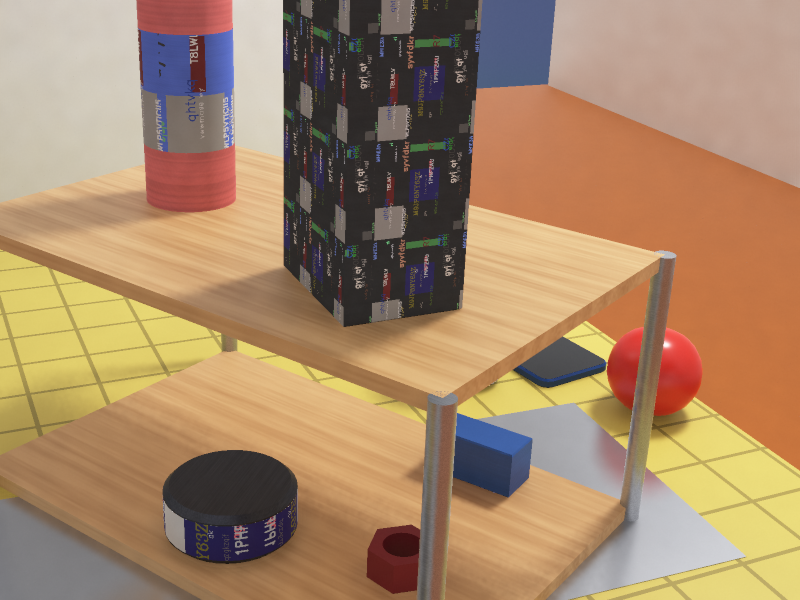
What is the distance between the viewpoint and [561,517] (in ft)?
2.447

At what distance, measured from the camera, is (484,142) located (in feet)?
15.891

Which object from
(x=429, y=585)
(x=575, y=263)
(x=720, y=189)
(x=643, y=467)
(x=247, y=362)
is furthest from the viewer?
(x=720, y=189)

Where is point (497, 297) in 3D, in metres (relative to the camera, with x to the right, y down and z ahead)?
(0.054, -0.001, 0.619)

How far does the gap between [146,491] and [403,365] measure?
0.296 metres

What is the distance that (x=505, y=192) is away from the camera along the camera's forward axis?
4185 mm

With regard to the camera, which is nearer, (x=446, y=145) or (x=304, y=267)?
(x=446, y=145)

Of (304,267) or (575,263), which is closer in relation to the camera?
(304,267)

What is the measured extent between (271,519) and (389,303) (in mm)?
182

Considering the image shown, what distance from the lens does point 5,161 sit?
1220mm

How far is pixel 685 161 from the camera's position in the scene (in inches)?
184.45

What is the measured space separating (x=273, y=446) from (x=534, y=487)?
0.192 meters

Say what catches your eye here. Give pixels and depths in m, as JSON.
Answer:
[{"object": "can", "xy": [230, 506], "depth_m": 0.681}, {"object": "nut", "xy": [394, 558], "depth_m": 0.663}]

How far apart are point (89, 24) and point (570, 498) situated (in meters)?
0.763

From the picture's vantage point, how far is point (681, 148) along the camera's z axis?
16.007ft

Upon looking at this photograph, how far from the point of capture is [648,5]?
16.781 ft

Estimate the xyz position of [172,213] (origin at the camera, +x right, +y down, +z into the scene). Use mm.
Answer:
(-149, -57, 729)

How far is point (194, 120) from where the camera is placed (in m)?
0.709
